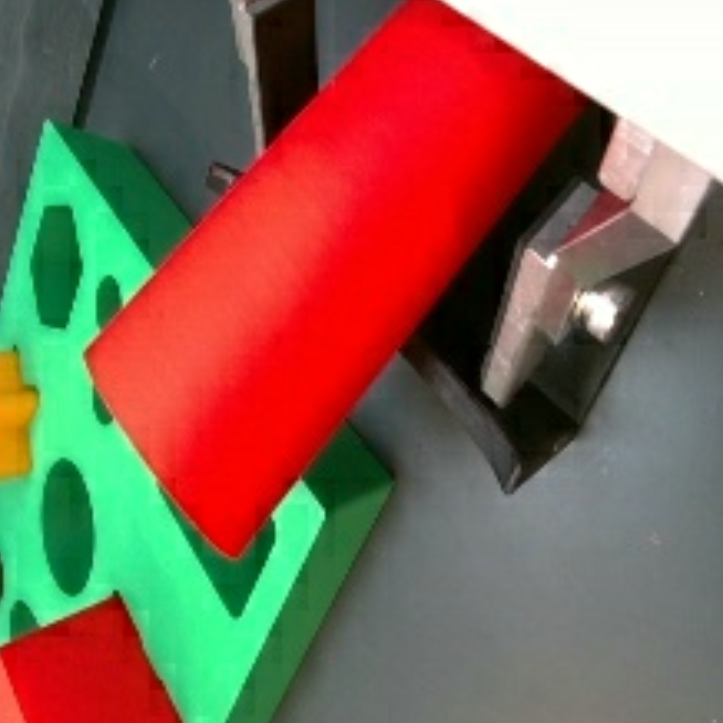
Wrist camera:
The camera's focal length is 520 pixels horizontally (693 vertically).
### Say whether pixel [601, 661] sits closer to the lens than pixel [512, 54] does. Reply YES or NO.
NO

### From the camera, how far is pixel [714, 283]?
about 6.3 in

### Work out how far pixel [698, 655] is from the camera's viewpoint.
about 6.4 in

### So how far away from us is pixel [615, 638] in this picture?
about 6.9 in

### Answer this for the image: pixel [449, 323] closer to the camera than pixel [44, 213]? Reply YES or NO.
YES

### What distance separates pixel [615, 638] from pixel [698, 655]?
about 0.9 in

